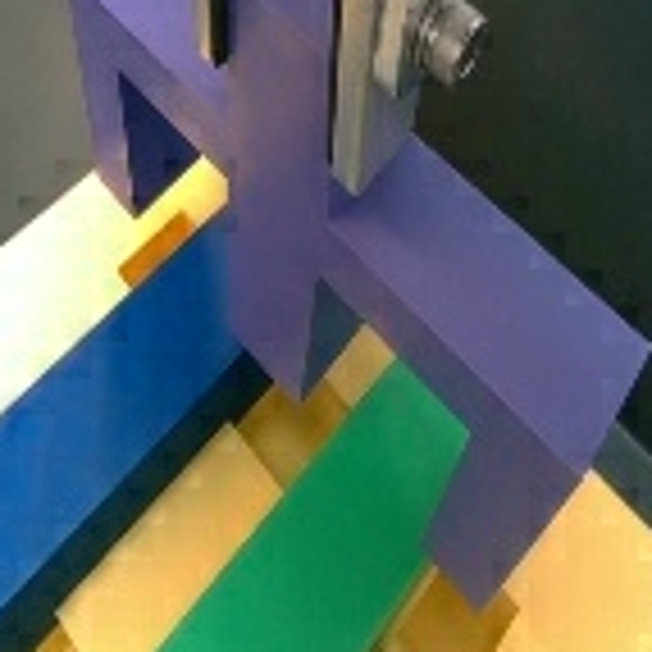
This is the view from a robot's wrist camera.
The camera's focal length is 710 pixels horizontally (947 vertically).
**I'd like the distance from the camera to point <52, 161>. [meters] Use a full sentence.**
Point <52, 161> sits 0.341 m from the camera.

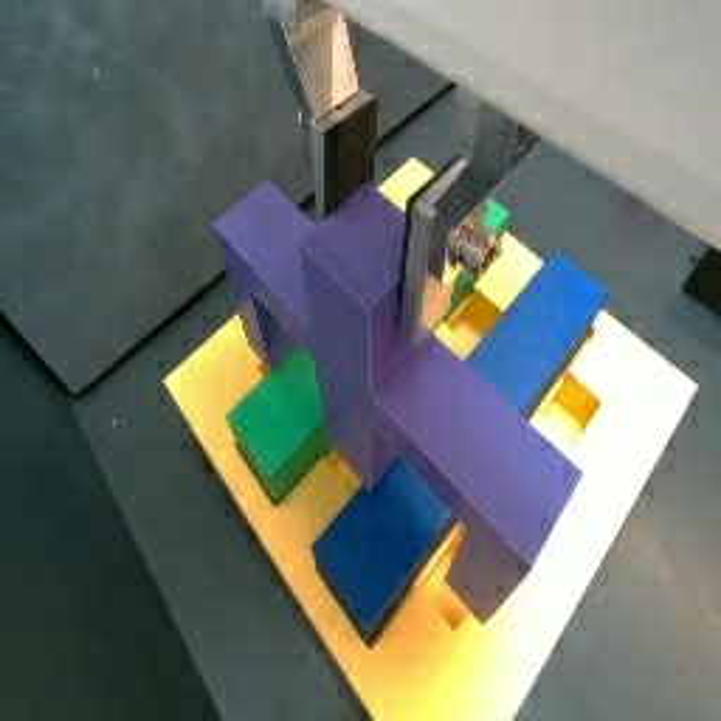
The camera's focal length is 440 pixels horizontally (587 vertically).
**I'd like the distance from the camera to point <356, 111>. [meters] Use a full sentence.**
Point <356, 111> sits 0.137 m from the camera.

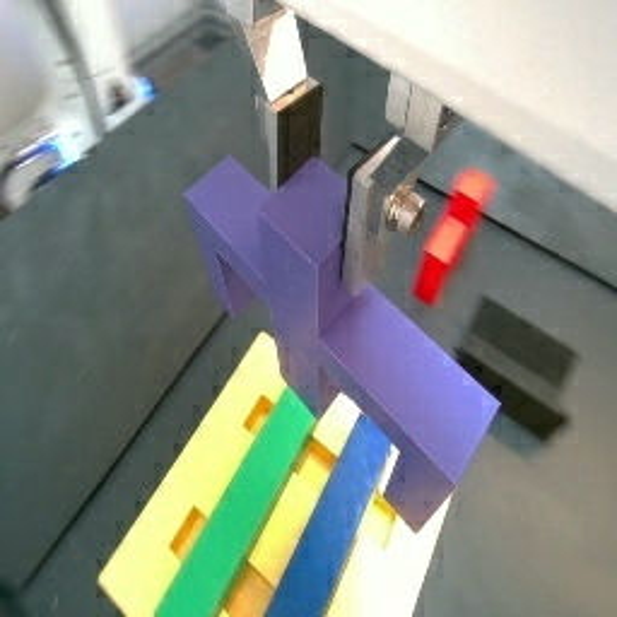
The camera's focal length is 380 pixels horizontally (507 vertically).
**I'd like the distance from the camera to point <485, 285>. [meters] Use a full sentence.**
Point <485, 285> sits 0.526 m from the camera.

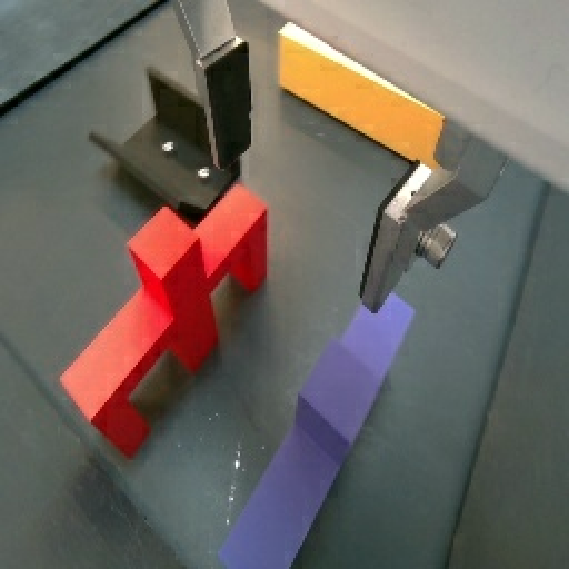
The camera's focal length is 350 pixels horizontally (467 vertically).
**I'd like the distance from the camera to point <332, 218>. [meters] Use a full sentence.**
Point <332, 218> sits 0.345 m from the camera.

